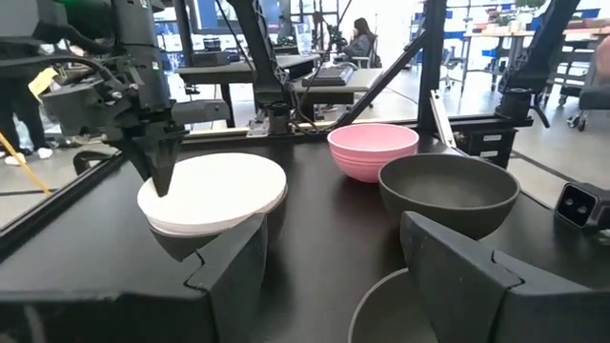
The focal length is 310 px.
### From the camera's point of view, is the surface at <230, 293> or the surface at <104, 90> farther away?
surface at <104, 90>

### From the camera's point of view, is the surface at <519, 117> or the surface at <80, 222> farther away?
surface at <519, 117>

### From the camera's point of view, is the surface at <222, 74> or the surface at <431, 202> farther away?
surface at <222, 74>

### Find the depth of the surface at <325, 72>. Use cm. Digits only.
120.6

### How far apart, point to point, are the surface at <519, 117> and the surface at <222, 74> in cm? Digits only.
101.9

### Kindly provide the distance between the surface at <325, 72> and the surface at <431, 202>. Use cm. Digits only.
91.0

